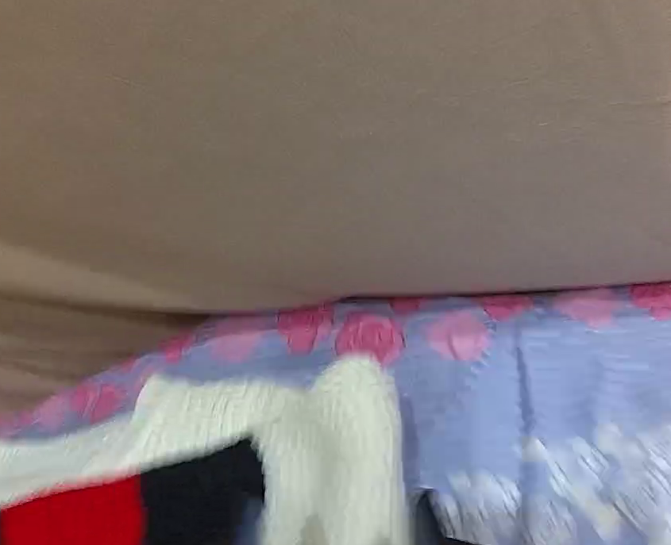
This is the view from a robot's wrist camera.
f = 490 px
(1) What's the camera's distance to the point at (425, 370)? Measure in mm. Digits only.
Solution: 195
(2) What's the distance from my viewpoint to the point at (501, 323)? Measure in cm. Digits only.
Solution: 20.5
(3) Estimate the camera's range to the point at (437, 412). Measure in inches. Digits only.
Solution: 6.9
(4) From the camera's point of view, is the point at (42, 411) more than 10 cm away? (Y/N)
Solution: Y.
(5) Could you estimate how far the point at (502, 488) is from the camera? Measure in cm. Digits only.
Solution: 14.1
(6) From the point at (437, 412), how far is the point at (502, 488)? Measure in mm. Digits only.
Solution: 42
